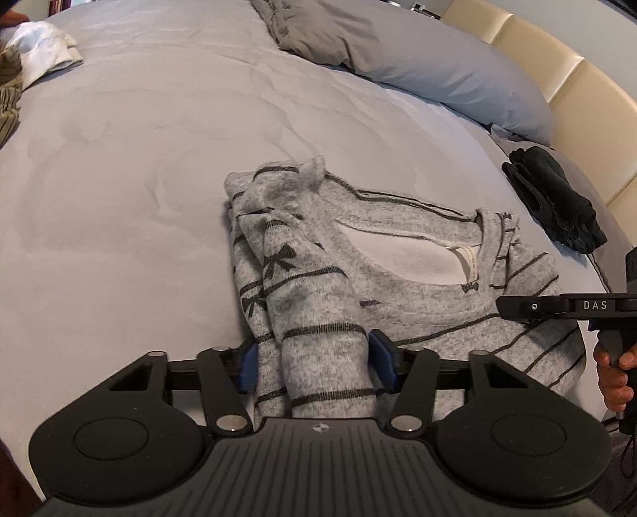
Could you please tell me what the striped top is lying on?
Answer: The light grey bed sheet
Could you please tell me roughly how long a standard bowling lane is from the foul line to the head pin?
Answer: About 18 metres (60 feet)
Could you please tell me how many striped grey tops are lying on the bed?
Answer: There is one striped grey top on the bed.
Which has the lower depth value, the black folded garment seen at (553,199) or the grey knit sweater seen at (418,298)? Return JSON.
Answer: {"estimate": "grey knit sweater"}
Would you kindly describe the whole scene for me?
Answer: A grey top with dark stripes and bow shapes lies on a bed with a light grey sheet. Grey pillows and a small black garment are near a cream padded headboard, and other clothes are at the far left edge. A black gripper is in the foreground, and a hand holds another black device at the right.
